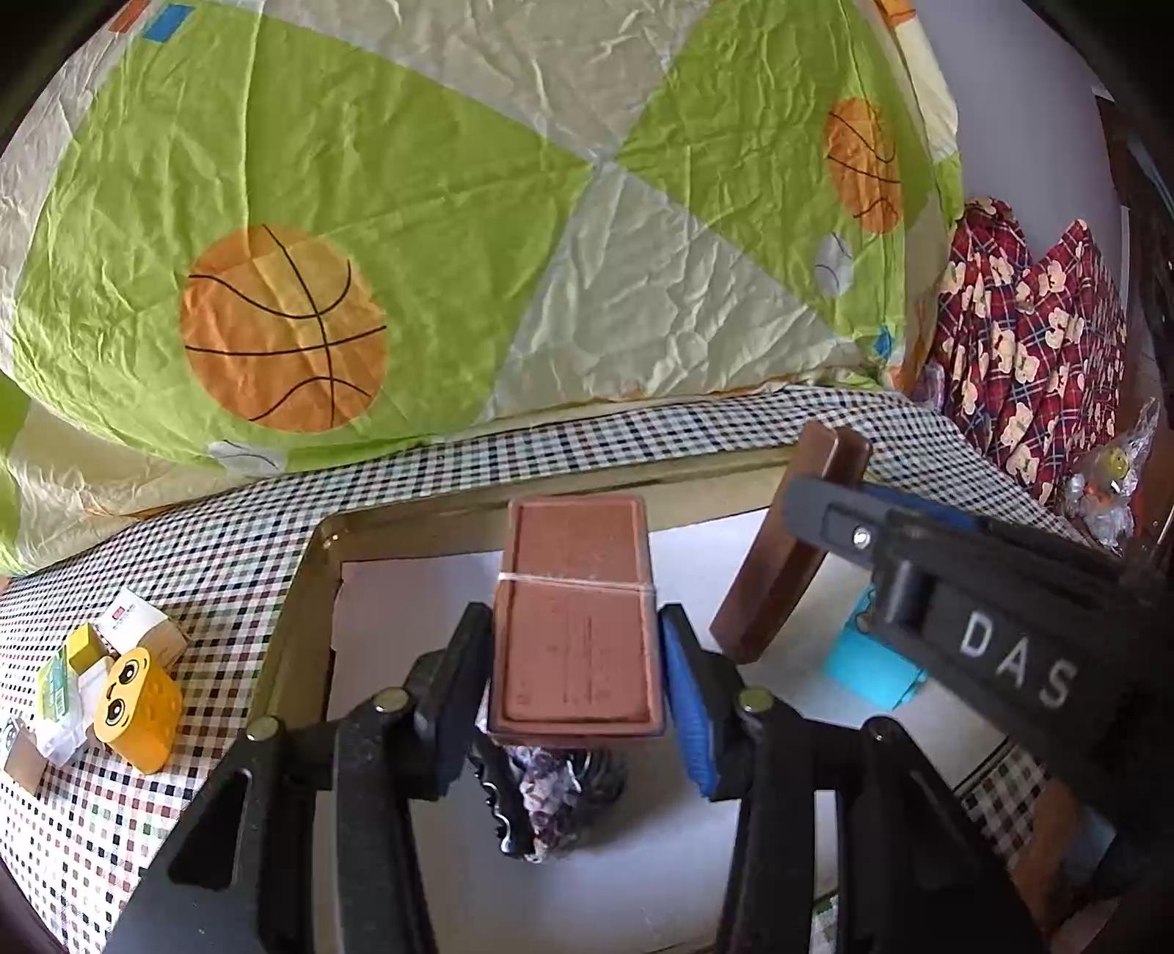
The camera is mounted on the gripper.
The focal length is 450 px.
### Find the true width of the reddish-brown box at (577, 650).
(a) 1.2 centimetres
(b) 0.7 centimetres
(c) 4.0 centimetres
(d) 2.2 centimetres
(c)

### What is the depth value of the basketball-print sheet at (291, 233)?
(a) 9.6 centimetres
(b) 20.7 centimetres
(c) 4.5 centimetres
(b)

